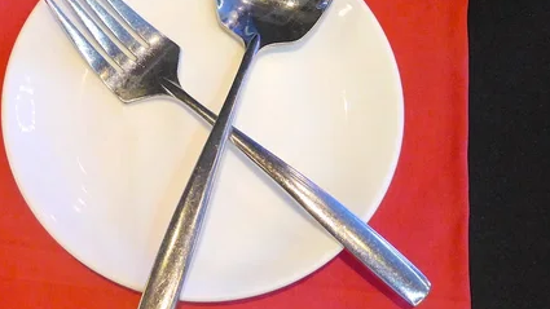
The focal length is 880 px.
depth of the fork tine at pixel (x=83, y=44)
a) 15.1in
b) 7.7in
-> a
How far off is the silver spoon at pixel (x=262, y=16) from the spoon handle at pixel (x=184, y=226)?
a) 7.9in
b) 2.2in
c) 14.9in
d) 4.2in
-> d
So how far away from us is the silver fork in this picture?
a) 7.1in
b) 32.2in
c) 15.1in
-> c
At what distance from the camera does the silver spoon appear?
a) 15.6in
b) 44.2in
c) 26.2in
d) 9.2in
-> a
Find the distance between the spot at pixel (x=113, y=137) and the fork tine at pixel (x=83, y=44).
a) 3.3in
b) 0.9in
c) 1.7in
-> c
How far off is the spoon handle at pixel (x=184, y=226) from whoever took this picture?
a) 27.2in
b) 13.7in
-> b
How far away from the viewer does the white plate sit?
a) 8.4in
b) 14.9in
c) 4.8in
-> b
